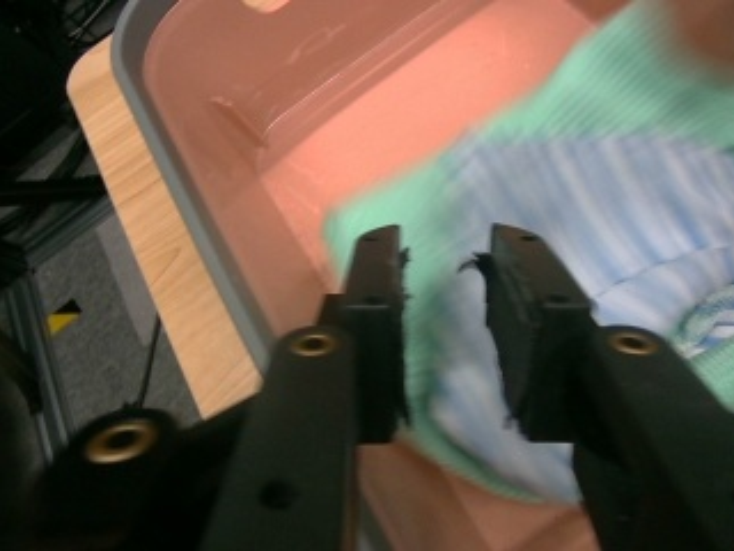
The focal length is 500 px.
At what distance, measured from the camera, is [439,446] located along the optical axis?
14.1 centimetres

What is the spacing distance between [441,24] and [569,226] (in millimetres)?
145

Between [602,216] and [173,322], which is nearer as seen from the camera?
[602,216]

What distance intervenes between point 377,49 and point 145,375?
965mm

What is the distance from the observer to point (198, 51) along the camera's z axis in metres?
0.219

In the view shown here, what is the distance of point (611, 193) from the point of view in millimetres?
168

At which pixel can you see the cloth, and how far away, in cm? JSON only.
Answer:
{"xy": [634, 196], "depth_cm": 16.5}

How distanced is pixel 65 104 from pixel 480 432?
4.938 ft

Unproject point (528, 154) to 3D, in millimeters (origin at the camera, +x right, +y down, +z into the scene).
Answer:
(61, -45, 182)

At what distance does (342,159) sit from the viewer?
246mm

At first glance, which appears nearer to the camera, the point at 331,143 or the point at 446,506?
the point at 446,506

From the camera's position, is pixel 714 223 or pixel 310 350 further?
pixel 714 223

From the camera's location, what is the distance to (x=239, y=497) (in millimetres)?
51

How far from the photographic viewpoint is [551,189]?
17.4 centimetres

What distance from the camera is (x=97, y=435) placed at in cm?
6.4

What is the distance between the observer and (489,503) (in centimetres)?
17.4

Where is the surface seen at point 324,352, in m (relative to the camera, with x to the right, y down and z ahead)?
(-0.006, 0.011, 0.075)

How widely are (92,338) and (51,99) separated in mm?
621
